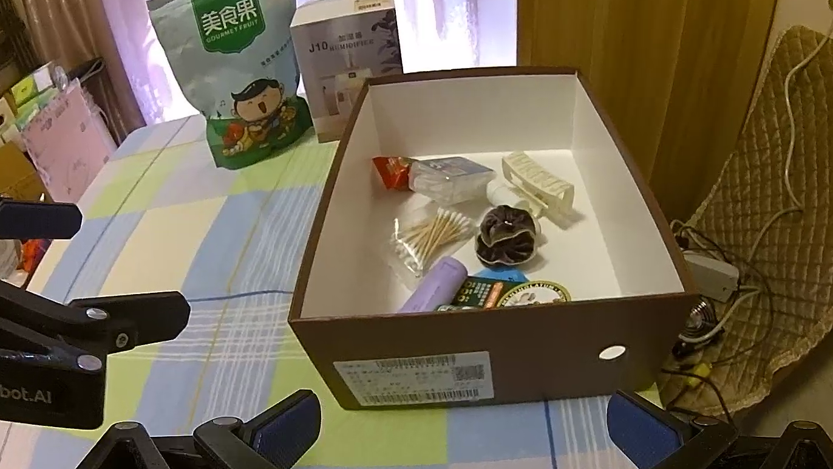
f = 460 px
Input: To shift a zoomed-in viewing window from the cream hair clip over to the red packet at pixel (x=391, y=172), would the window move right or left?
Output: Left.
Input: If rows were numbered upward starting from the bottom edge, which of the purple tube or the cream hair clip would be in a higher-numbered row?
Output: The cream hair clip.
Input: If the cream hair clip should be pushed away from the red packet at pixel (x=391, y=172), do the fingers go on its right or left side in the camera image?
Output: Left.
